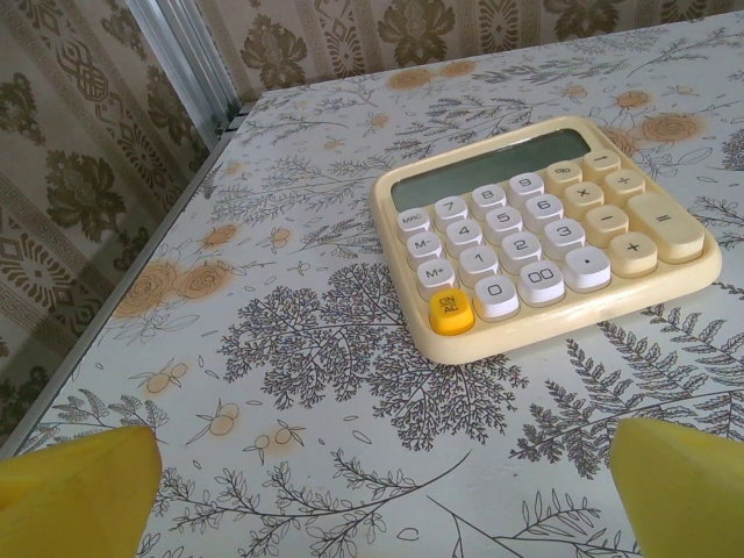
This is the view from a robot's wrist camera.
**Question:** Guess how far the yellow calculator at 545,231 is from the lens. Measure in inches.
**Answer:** 7.5 in

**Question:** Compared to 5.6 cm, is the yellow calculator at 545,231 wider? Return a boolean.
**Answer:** True

